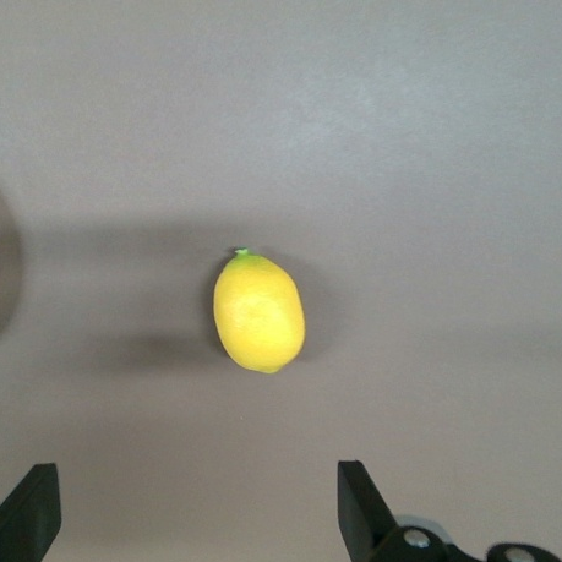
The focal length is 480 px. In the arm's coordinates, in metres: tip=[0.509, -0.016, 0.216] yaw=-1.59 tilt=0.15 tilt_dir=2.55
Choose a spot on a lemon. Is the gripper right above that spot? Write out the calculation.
Lemon: pixel (258, 312)
Going straight down, the gripper lands at: (232, 324)
Error right in the image ≈ 0.018 m
Error up in the image ≈ 0.009 m
Image right, in the arm's axes = (cos(yaw), sin(yaw)) = (cos(-1.59), sin(-1.59)) = (-0.019, -1.000)
Image up, in the arm's axes = (-sin(yaw), cos(yaw)) = (1.000, -0.019)
Move = error right × image right + error up × image up = 0.018 × (-0.019, -1.000) + 0.009 × (1.000, -0.019) = (0.009, -0.018) m
Goal = tip + move = (0.509, -0.016) + (0.009, -0.018) = (0.518, -0.034) m
Length of the move = √(0.009² + (-0.018)²) = 0.02012 m
Lined up (within 0.02 m)? 0.02012 ≥ 0.02, so no
